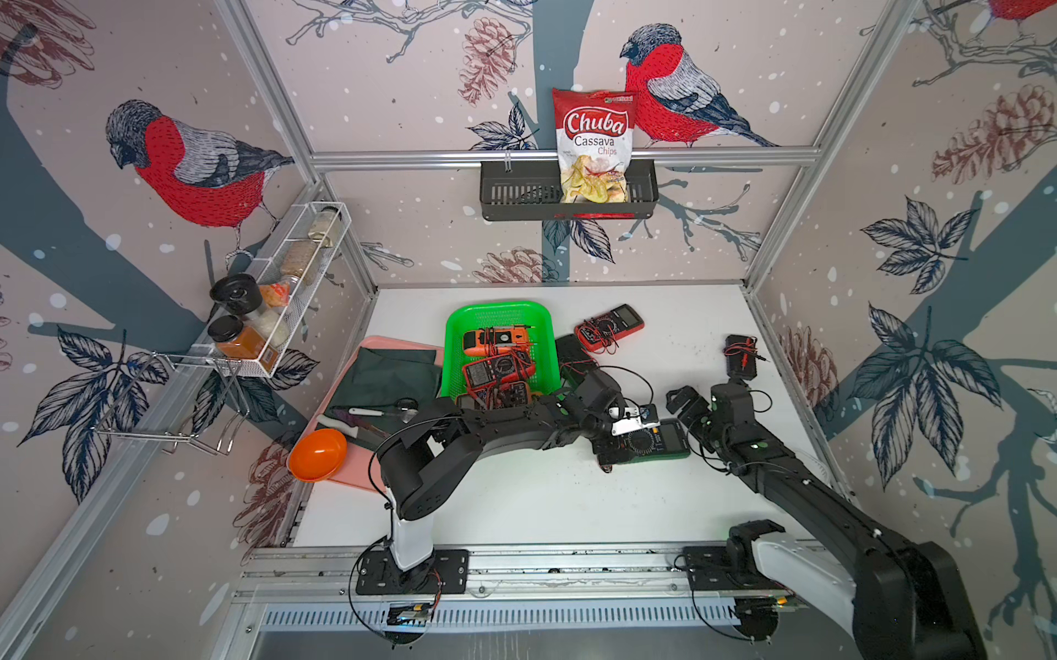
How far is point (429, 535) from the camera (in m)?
0.610
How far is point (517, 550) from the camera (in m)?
0.781
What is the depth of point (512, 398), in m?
0.889
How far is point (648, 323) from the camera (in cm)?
113.3
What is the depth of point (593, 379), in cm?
69.3
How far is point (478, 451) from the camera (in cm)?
47.5
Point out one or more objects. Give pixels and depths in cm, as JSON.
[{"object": "dark green cloth", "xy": [373, 374], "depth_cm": 101.8}]
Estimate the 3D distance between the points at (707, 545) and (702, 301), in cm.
67.6
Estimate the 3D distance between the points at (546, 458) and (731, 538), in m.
0.377
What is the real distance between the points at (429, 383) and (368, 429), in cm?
17.0
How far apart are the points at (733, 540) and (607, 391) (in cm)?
32.4
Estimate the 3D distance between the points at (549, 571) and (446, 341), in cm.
53.7
